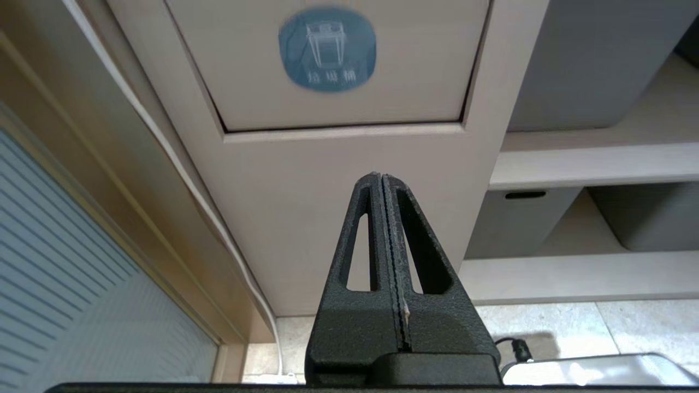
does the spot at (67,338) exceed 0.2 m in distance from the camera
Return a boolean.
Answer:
true
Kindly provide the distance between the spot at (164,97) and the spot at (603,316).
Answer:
0.972 m
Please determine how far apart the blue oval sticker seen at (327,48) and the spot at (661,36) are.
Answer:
0.424 m
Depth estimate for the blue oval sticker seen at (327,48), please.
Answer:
0.354 m
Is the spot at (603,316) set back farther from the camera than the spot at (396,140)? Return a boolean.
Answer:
true
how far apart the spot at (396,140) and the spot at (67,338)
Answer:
0.430 m
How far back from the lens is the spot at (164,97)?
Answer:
0.388 m
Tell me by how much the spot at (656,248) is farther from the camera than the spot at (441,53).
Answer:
0.491 m
